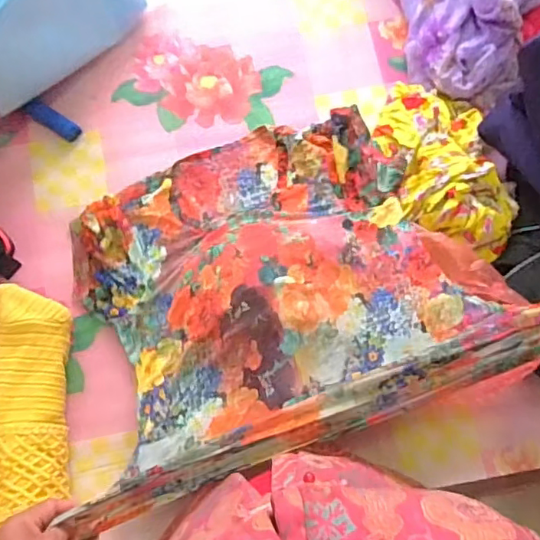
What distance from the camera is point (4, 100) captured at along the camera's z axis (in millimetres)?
770

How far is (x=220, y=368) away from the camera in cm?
66.5

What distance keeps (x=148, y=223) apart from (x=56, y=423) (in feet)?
0.978

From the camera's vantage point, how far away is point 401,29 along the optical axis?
87.5 centimetres

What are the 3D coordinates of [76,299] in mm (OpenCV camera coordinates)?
(-273, 44, 767)

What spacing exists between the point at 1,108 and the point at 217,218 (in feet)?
1.073

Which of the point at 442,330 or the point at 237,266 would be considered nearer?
the point at 442,330

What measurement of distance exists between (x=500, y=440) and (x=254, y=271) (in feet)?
1.254

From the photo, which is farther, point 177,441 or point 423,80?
point 423,80

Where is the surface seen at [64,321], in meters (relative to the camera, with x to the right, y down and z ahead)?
(-0.267, 0.069, 0.703)

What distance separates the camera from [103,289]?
2.447 feet

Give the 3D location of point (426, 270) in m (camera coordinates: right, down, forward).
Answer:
(0.188, 0.002, 0.649)

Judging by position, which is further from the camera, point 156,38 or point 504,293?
point 156,38

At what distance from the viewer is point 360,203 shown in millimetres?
778

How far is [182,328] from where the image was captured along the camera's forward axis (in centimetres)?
69.1

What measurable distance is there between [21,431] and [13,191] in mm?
373

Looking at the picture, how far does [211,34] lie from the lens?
890 mm

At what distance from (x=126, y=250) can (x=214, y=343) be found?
200 millimetres

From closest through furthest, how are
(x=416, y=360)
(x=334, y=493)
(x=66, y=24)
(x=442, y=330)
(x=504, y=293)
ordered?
(x=334, y=493), (x=416, y=360), (x=442, y=330), (x=504, y=293), (x=66, y=24)

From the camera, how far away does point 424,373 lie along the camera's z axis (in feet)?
1.621

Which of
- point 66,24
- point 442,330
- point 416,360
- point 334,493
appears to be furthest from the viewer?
point 66,24

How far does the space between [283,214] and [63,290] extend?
0.331 meters

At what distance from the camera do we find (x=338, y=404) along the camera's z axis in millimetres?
490
